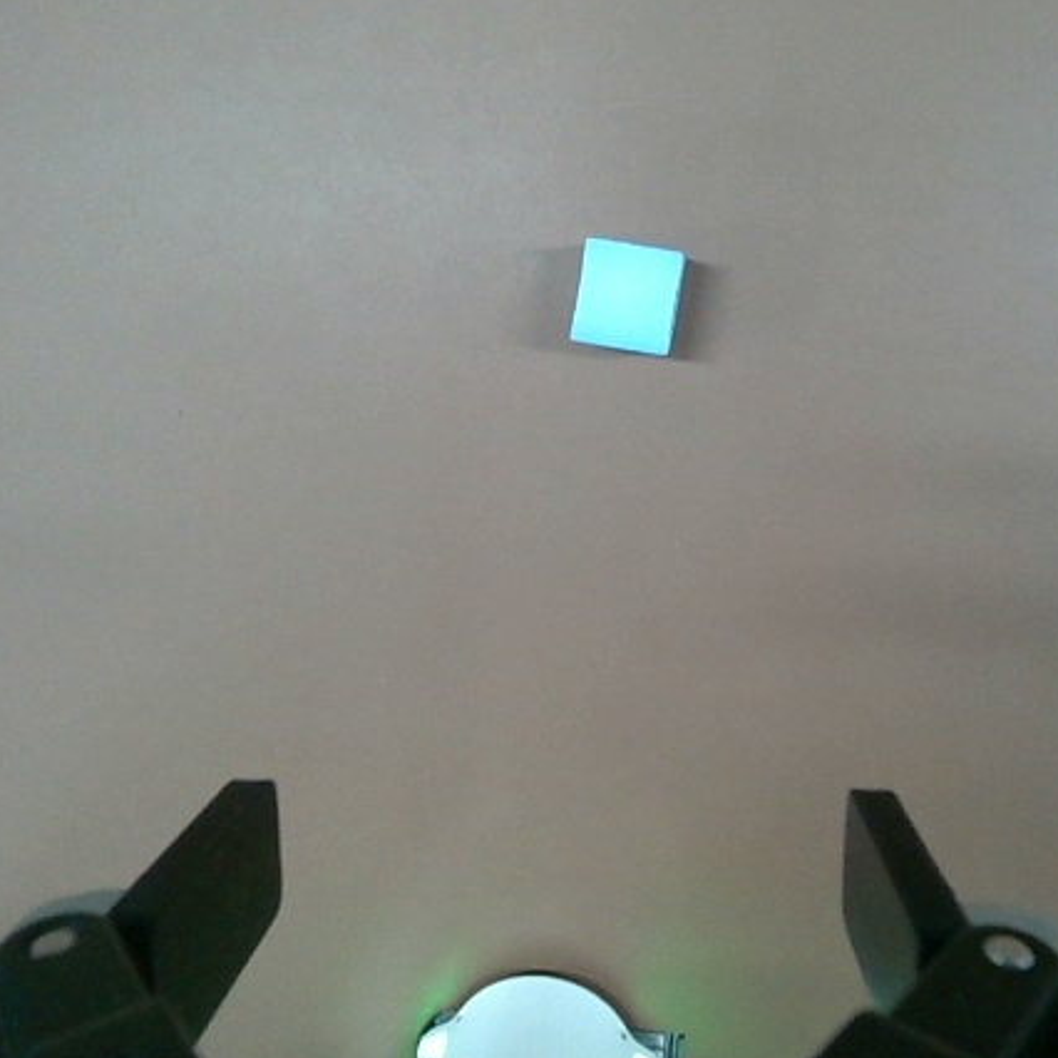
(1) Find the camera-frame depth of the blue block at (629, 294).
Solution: About 57.1 cm.
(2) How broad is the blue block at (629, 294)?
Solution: I'd put it at 5.9 cm.
